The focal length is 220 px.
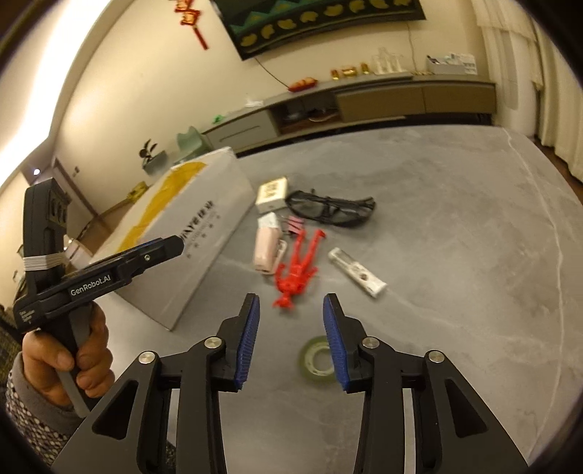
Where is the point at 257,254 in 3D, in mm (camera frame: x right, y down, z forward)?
(-40, 16, 287)

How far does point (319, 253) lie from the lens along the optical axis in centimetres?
29.4

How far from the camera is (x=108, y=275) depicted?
0.382 ft

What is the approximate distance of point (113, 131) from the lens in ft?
6.968

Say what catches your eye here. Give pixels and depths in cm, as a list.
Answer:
- box [189,236]: 31.8 cm
- tape roll [317,361]: 19.7 cm

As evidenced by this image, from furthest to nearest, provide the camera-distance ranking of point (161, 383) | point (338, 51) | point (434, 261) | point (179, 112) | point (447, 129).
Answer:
1. point (179, 112)
2. point (338, 51)
3. point (447, 129)
4. point (434, 261)
5. point (161, 383)

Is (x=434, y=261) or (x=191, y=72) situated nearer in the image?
(x=434, y=261)

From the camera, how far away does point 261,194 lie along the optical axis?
402mm

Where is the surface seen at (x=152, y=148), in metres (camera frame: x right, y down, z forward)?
(-1.541, -1.053, 2.056)

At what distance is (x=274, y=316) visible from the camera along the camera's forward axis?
0.831 feet

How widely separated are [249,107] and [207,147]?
65.3 cm

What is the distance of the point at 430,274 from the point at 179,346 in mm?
336

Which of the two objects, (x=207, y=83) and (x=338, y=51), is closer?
(x=338, y=51)

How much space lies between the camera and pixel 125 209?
2.981 meters

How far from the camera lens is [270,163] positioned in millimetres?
554

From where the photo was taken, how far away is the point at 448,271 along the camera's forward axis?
201mm

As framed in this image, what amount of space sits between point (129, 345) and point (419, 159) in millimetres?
634

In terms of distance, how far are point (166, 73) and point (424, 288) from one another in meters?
2.502
